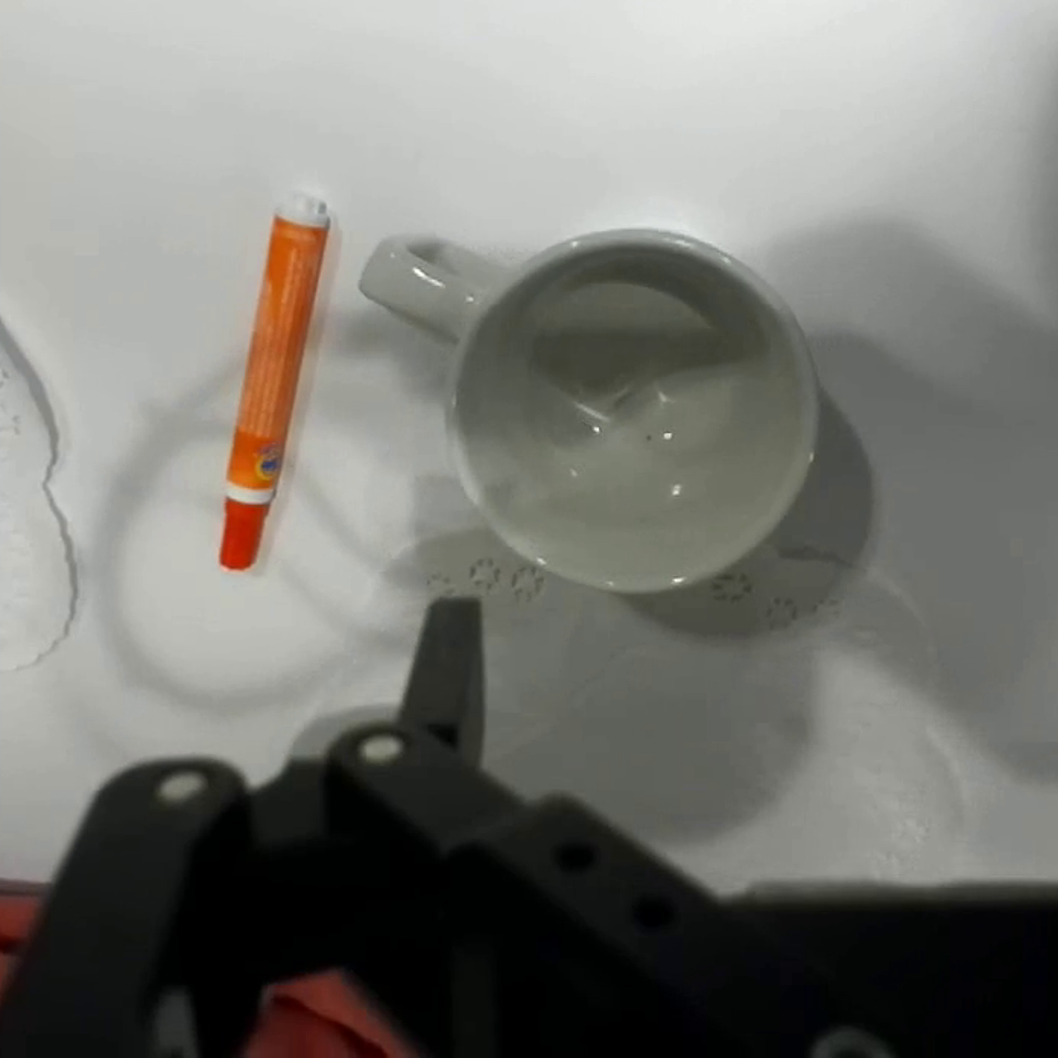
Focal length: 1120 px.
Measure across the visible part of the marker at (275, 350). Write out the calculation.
Physical span: about 13.3 cm
Endpoints: (232, 569), (306, 195)
Apparent span = sqrt((306 - 232)^2 + (569 - 195)^2) = 381 px
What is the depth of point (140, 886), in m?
0.09
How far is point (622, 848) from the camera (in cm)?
9.3
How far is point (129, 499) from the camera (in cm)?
40.3
